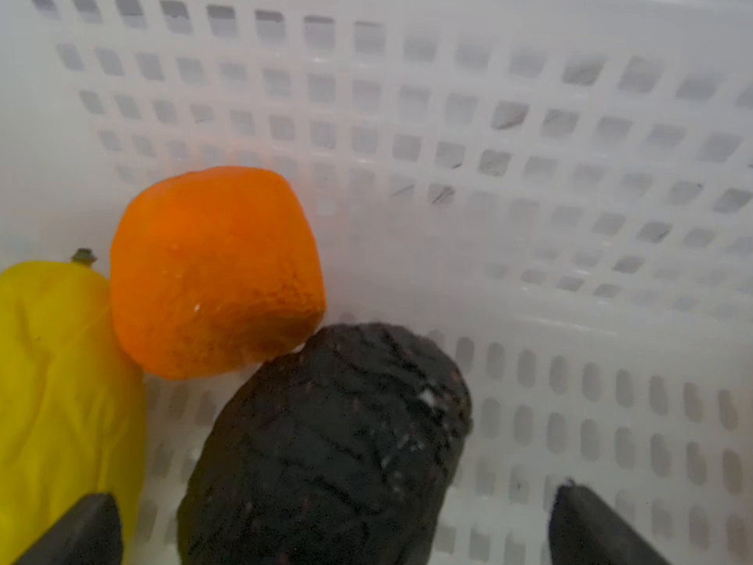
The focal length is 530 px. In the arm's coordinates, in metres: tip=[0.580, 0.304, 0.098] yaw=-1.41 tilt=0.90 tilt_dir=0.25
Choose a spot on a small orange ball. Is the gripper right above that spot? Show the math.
Small orange ball: pixel (215, 283)
Spot straight below the gripper: (326, 513)
Error right in the image ≈ -0.027 m
Error up in the image ≈ 0.045 m
Image right, in the arm's axes = (cos(yaw), sin(yaw)) = (cos(-1.41), sin(-1.41)) = (0.160, -0.987)
Image up, in the arm's axes = (-sin(yaw), cos(yaw)) = (0.987, 0.160)
Move = error right × image right + error up × image up = -0.027 × (0.160, -0.987) + 0.045 × (0.987, 0.160) = (0.040, 0.034) m
Target = tip + move = (0.580, 0.304) + (0.040, 0.034) = (0.620, 0.338) m
Distance to move = √(0.040² + 0.034²) = 0.052 m
Lined up (within 0.02 m)? 0.052 ≥ 0.02, so no
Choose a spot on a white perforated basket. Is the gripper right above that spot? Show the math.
White perforated basket: pixel (679, 168)
Spot straight below the gripper: (326, 513)
Error right in the image ≈ 0.078 m
Error up in the image ≈ 0.062 m
Image right, in the arm's axes = (cos(yaw), sin(yaw)) = (cos(-1.41), sin(-1.41)) = (0.160, -0.987)
Image up, in the arm's axes = (-sin(yaw), cos(yaw)) = (0.987, 0.160)
Move = error right × image right + error up × image up = 0.078 × (0.160, -0.987) + 0.062 × (0.987, 0.160) = (0.074, -0.067) m
Target = tip + move = (0.580, 0.304) + (0.074, -0.067) = (0.654, 0.237) m
Distance to move = √(0.074² + (-0.067)²) = 0.100 m
Lined up (within 0.02 m)? 0.100 ≥ 0.02, so no
